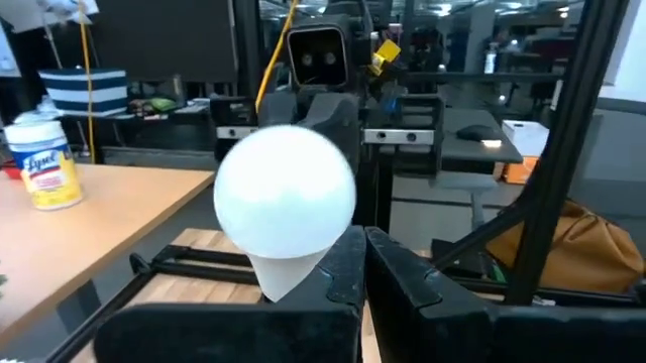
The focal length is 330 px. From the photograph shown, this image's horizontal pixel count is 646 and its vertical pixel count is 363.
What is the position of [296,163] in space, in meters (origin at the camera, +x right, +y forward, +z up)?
(-0.011, 0.119, 0.008)

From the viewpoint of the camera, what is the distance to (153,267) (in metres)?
0.701

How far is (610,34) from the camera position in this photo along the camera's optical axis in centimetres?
40.5

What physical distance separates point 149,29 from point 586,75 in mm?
3535

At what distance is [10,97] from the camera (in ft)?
10.389

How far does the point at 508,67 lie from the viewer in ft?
11.180

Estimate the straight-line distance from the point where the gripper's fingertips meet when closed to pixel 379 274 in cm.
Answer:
3.1

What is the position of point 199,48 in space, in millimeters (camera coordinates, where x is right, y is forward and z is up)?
(-1197, 3066, 1284)

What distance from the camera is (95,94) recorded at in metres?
1.886

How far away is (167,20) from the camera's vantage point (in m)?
2.985

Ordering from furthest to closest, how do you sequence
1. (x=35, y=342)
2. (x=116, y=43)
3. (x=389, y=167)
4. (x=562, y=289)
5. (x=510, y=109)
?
1. (x=510, y=109)
2. (x=116, y=43)
3. (x=562, y=289)
4. (x=35, y=342)
5. (x=389, y=167)

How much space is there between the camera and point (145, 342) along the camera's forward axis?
35 mm

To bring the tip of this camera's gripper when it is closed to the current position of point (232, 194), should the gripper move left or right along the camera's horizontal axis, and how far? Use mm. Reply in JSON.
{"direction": "left", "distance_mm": 45}

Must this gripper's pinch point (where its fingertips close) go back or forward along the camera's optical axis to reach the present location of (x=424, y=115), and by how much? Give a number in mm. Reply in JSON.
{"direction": "forward", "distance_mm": 115}

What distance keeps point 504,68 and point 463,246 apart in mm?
3538

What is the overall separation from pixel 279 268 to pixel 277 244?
1.5 centimetres

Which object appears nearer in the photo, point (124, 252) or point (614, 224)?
point (124, 252)

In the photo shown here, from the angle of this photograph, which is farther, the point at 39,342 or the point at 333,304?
the point at 39,342

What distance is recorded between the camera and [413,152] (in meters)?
0.231

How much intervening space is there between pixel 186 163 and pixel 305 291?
10.695 feet

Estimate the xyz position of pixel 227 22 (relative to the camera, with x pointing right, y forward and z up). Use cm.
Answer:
(-89.6, 295.3, 147.6)

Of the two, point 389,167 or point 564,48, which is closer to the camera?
point 389,167

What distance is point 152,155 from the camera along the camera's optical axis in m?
3.208

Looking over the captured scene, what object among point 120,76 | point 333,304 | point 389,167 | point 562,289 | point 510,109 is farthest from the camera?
point 510,109

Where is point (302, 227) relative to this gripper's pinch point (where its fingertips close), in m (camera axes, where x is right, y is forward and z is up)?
(-0.019, 0.009, 0.004)

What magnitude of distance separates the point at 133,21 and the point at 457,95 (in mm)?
3322

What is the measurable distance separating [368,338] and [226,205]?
0.525 meters
